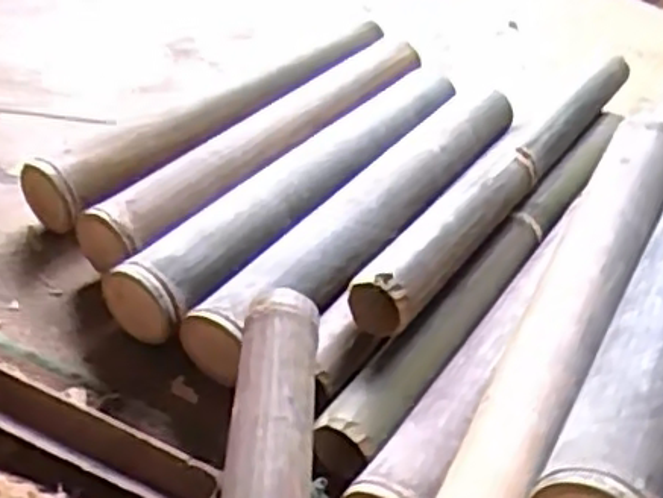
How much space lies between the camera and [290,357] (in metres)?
0.659

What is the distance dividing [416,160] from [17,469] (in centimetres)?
52.5

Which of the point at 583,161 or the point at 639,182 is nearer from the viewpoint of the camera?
the point at 639,182

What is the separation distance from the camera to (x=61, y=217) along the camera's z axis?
0.885m

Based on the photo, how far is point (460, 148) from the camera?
101.6 centimetres

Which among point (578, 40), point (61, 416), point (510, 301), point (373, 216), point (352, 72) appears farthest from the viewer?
point (578, 40)

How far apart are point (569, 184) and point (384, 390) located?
0.409 metres

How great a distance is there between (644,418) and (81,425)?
424 mm

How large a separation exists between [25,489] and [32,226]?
1.083 ft

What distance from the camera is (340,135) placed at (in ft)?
3.288

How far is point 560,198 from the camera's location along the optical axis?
3.207 feet

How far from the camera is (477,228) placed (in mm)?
833

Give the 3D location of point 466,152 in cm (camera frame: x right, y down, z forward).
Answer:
(15.6, -11.1, 101.6)

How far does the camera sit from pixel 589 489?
49.7 cm

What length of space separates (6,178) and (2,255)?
0.135 m

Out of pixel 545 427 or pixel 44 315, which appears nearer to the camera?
pixel 545 427

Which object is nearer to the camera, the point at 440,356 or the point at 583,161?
the point at 440,356

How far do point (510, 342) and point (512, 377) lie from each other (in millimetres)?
50

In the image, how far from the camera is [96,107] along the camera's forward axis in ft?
3.625

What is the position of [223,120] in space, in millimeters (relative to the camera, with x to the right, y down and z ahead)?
(-123, -146, 1000)

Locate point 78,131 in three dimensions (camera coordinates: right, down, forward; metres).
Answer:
(-0.313, -0.145, 1.085)

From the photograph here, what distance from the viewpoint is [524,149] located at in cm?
93.9

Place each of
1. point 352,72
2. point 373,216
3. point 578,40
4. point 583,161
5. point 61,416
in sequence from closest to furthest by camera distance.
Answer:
point 61,416 < point 373,216 < point 583,161 < point 352,72 < point 578,40
